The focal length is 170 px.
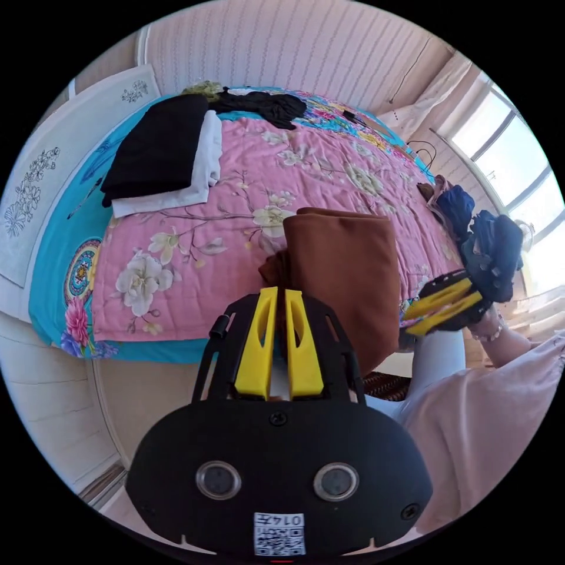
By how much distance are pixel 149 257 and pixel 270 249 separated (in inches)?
10.33

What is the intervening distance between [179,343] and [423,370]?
2.176ft

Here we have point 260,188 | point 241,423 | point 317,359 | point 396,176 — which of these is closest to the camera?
point 241,423

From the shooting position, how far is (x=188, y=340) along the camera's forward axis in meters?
0.290

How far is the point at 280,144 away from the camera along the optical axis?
18.70 inches

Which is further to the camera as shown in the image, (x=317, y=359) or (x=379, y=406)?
(x=379, y=406)

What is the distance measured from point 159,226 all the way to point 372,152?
986 millimetres

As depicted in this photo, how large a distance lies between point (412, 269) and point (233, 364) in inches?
22.35

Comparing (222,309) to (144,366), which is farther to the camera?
(144,366)

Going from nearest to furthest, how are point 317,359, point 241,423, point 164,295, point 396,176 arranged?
point 241,423 < point 317,359 < point 164,295 < point 396,176

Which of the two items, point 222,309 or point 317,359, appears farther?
point 222,309

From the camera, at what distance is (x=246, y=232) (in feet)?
1.117

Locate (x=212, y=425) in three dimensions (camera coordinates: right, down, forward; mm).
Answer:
(-24, 46, 42)

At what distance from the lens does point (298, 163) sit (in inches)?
18.28

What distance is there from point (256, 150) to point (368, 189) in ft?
1.378

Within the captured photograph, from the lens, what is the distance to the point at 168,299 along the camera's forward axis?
27.3 cm

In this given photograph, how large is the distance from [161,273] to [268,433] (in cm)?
34.3

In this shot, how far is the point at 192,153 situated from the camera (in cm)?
26.1

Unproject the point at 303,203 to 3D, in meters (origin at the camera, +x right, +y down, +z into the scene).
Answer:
(0.050, -0.224, 0.401)

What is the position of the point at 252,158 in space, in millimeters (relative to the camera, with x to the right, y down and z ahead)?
(-100, -405, 417)

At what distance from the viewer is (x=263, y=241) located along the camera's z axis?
344mm

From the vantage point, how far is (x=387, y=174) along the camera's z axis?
573 mm

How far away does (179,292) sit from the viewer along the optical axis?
28.1cm
